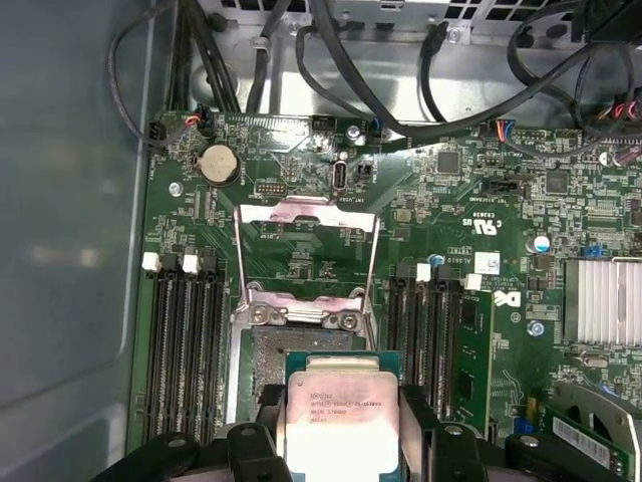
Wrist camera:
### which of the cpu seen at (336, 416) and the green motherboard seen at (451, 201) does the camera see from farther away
The green motherboard.

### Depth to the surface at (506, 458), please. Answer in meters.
Approx. 0.107 meters.

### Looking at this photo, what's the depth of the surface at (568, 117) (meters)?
Approx. 0.225 meters.

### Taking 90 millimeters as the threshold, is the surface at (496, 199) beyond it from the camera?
Yep.

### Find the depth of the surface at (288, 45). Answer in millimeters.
Approx. 233 millimeters.

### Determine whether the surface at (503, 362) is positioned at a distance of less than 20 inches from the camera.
Yep.

